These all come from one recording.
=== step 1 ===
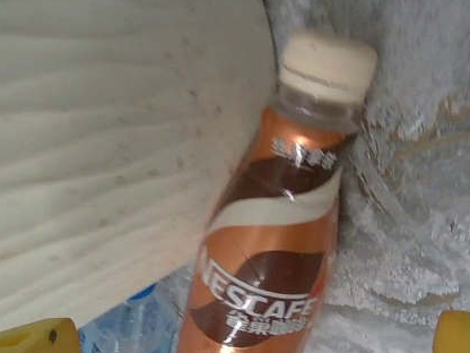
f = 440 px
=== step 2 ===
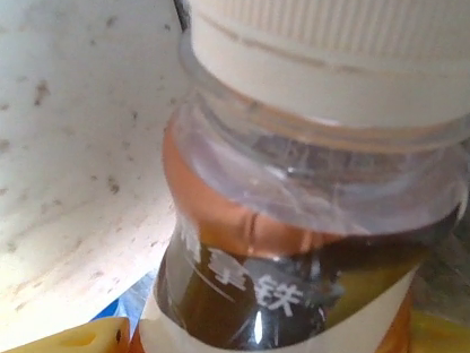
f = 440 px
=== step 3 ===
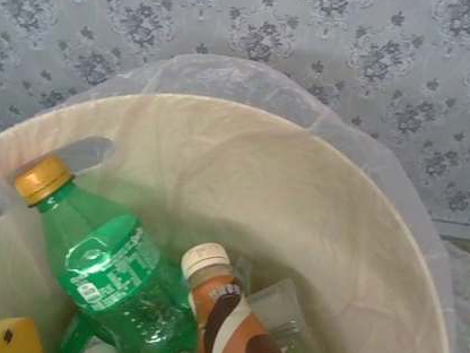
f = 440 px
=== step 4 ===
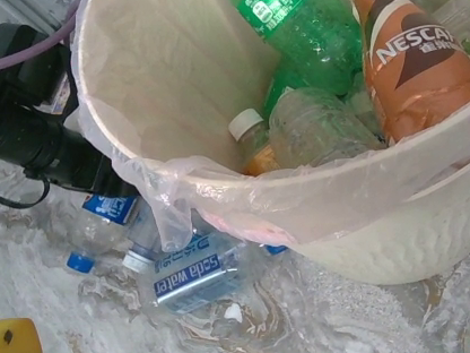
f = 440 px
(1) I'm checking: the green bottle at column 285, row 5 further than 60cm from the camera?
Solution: no
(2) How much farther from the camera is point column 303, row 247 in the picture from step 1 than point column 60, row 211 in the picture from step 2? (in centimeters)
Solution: 6cm
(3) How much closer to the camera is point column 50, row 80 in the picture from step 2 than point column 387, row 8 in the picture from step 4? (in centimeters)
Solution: 18cm
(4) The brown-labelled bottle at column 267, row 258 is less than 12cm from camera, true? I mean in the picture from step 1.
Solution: no
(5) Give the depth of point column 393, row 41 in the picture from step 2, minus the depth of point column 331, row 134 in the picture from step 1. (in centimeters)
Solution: -10cm
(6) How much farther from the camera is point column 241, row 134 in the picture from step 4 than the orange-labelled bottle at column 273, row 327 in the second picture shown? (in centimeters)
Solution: 32cm
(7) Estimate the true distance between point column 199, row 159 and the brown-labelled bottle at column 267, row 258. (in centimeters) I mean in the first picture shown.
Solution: roughly 5cm
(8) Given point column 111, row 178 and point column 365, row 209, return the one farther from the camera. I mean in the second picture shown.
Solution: point column 111, row 178
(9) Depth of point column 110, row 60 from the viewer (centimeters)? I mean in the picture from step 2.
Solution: roughly 9cm
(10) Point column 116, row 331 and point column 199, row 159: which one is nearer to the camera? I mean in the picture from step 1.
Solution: point column 199, row 159
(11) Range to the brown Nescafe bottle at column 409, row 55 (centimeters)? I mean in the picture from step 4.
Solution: roughly 23cm
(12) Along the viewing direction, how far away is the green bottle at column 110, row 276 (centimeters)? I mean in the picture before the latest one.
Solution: roughly 26cm
